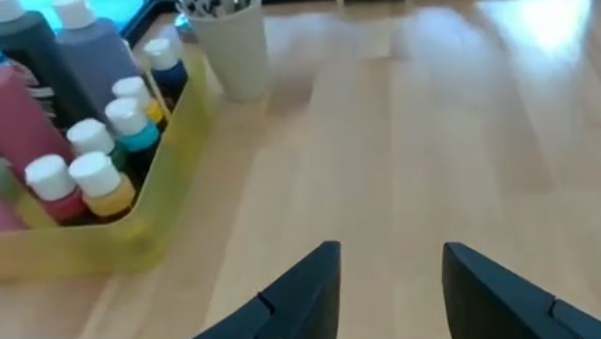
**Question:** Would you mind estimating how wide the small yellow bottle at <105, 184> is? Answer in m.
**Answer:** It's about 0.032m across.

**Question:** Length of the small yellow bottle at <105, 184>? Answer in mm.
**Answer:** Approximately 51mm.

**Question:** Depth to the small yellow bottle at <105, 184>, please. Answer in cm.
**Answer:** Close to 31.1cm.

